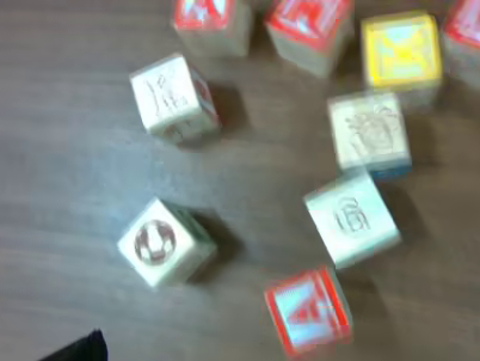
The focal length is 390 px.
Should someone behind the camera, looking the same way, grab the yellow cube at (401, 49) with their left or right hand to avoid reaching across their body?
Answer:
Right
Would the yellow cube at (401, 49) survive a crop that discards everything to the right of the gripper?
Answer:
No
